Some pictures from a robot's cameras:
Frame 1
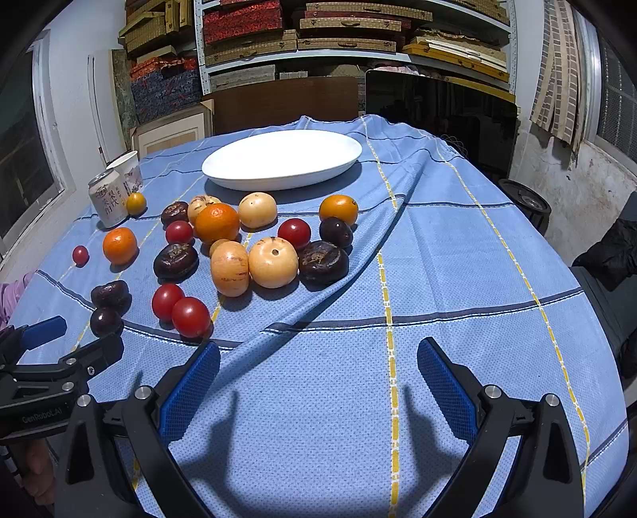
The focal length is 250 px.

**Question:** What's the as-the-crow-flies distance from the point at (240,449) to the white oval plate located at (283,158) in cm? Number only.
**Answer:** 41.6

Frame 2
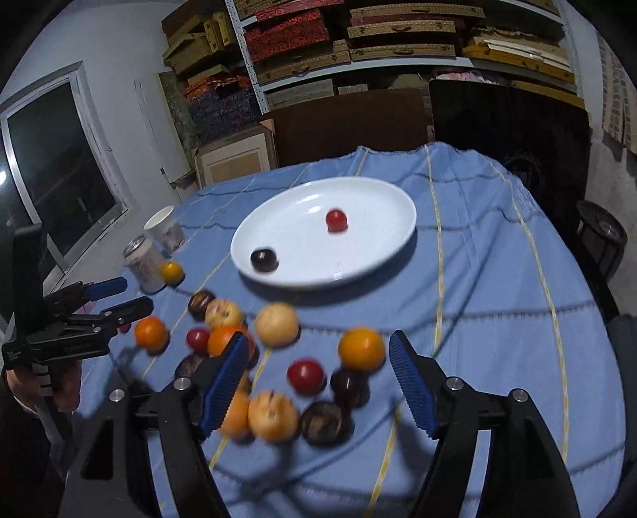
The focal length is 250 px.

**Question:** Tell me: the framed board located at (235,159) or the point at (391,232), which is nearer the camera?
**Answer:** point at (391,232)

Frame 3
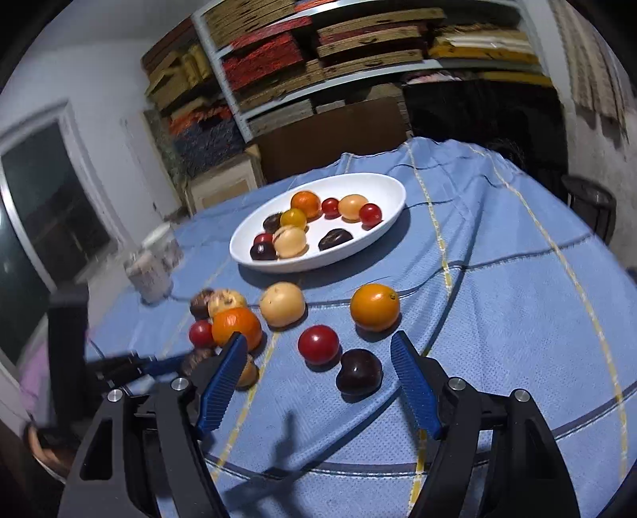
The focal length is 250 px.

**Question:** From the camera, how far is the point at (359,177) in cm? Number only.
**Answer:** 39.1

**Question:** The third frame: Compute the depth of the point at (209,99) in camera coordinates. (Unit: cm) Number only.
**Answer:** 139.5

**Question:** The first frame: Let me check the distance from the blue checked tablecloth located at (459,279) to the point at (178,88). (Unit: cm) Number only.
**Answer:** 175.7

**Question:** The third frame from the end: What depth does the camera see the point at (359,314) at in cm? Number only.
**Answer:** 17.6

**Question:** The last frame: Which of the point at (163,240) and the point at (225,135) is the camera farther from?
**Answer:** point at (225,135)

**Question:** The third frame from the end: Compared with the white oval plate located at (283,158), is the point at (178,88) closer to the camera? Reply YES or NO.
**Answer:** NO

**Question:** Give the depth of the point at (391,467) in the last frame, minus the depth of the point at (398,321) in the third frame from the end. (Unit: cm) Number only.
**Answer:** -6.6

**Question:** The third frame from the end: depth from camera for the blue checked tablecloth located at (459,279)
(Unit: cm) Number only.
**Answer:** 19.5

